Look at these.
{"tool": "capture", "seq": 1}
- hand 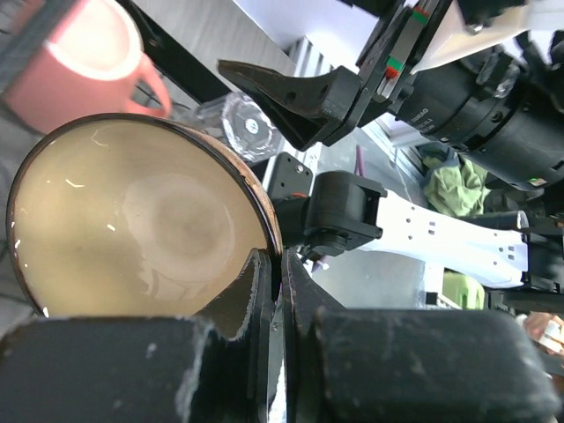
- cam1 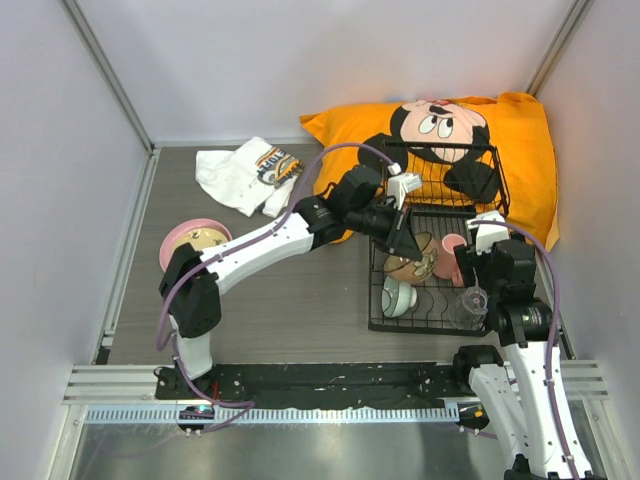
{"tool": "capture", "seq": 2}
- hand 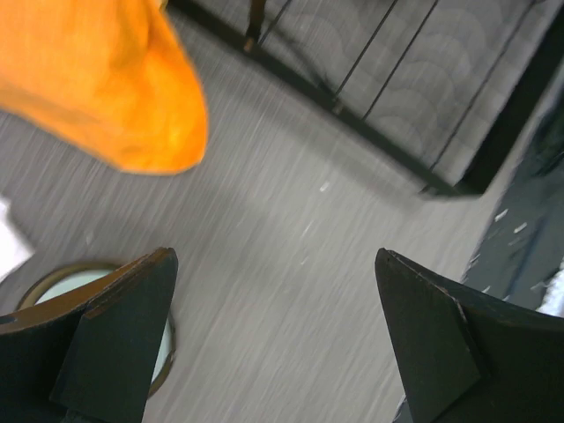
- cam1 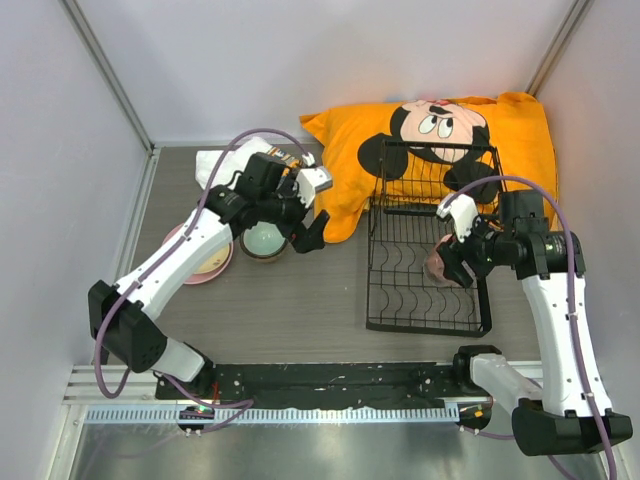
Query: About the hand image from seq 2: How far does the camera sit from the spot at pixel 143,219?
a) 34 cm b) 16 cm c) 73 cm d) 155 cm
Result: a
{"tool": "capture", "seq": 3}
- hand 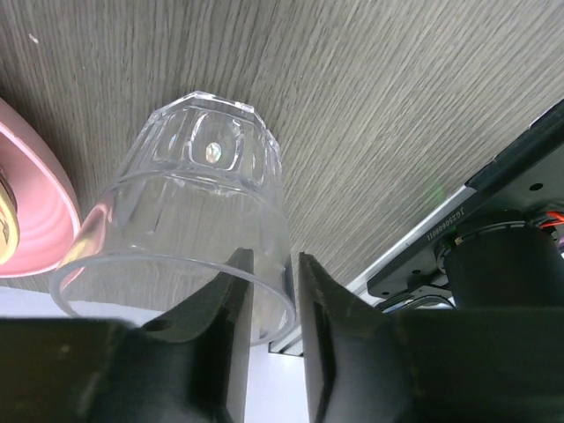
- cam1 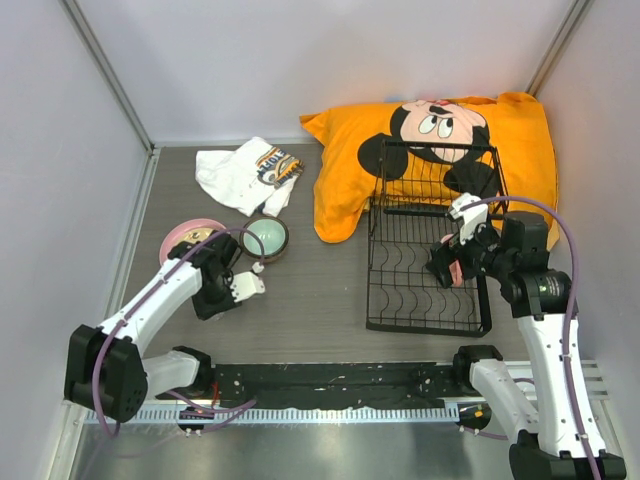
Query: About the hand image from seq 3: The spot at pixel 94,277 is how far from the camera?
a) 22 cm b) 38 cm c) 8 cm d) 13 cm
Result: d
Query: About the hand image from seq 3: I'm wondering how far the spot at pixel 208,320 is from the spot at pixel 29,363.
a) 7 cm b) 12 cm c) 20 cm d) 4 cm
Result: d
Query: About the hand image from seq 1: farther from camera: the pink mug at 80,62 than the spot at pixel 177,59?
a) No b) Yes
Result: a
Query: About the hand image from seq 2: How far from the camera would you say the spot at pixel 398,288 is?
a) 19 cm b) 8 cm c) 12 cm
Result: c
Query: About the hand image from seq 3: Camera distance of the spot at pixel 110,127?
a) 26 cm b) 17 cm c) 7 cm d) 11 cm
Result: b
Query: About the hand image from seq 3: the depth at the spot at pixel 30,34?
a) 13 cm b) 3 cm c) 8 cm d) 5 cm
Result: a
